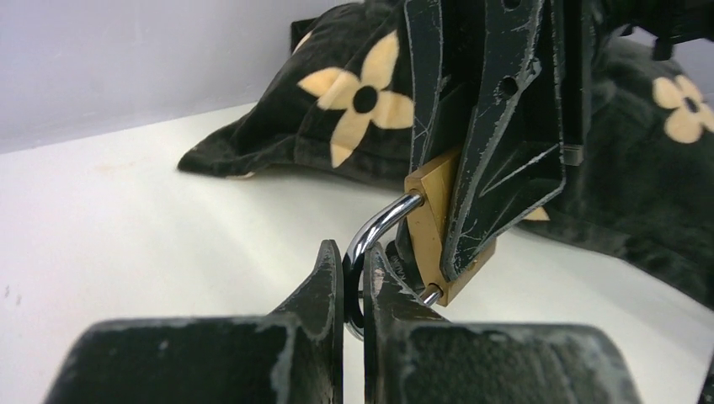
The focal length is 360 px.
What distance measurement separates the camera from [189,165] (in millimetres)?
477

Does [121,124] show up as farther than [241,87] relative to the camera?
No

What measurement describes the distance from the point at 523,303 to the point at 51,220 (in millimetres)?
514

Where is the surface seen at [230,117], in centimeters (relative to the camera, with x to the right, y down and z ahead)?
(-22.1, -14.4, 60.7)

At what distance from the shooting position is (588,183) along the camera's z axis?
43.8 cm

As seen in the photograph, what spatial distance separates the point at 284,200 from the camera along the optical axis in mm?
462

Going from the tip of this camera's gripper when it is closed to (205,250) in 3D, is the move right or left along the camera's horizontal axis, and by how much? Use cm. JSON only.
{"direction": "left", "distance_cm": 16.5}

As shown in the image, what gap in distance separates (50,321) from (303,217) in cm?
25.1

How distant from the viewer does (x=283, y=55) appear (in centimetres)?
68.0

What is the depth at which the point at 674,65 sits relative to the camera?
18.72 inches

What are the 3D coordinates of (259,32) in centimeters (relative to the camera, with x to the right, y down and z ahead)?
(-17.7, -29.5, 62.4)

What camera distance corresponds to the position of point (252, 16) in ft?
1.966

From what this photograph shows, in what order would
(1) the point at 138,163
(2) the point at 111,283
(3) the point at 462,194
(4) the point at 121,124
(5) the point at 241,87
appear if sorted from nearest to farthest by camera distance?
(3) the point at 462,194
(2) the point at 111,283
(1) the point at 138,163
(4) the point at 121,124
(5) the point at 241,87

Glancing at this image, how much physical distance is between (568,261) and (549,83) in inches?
14.59

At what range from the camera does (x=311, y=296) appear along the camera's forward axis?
0.090 metres

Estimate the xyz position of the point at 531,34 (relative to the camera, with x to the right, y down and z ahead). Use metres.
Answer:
(0.063, -0.063, 0.134)

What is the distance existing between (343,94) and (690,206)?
42.2 cm

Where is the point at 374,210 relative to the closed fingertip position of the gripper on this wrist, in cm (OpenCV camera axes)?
(1.7, -0.9, 32.3)

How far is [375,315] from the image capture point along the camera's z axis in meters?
0.079

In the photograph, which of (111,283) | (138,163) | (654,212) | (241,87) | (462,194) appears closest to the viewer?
(462,194)

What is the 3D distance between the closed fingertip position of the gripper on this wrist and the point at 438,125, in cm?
6.7

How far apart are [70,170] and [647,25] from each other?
0.583 m

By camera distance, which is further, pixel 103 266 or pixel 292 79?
pixel 292 79

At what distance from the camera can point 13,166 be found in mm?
439

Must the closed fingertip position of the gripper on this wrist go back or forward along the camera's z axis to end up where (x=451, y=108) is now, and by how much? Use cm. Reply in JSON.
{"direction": "forward", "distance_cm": 2.1}

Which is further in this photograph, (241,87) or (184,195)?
(241,87)

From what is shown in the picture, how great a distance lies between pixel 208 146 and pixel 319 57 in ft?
0.660
